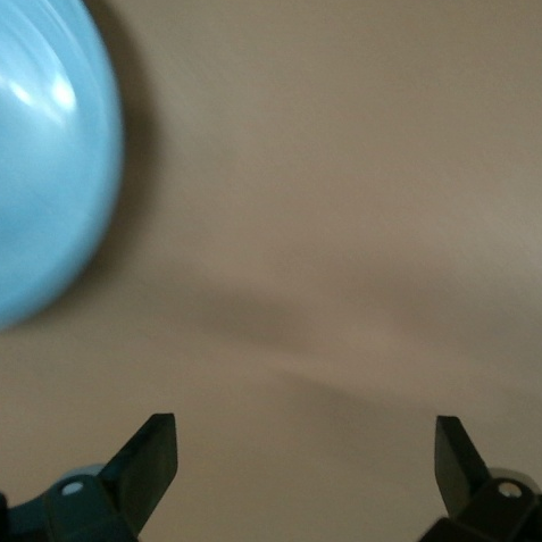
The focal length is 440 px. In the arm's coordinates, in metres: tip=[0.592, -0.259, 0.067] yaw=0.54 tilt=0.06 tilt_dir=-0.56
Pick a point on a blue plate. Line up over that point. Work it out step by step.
Blue plate: at (42, 103)
Spot straight below the gripper: (310, 370)
Gap right in the picture ≈ -0.121 m
Gap up in the picture ≈ 0.138 m
Picture right, in the arm's axes = (cos(yaw), sin(yaw)) = (cos(0.54), sin(0.54)) = (0.858, 0.514)
Picture up, in the arm's axes = (-sin(yaw), cos(yaw)) = (-0.514, 0.858)
Move = gap right × picture right + gap up × picture up = -0.121 × (0.858, 0.514) + 0.138 × (-0.514, 0.858) = (-0.175, 0.056) m
New position = tip + move = (0.592, -0.259) + (-0.175, 0.056) = (0.417, -0.203) m
Length of the move = √((-0.175)² + 0.056²) = 0.184 m
Lined up before the move (within 0.02 m)? 0.184 ≥ 0.02, so no
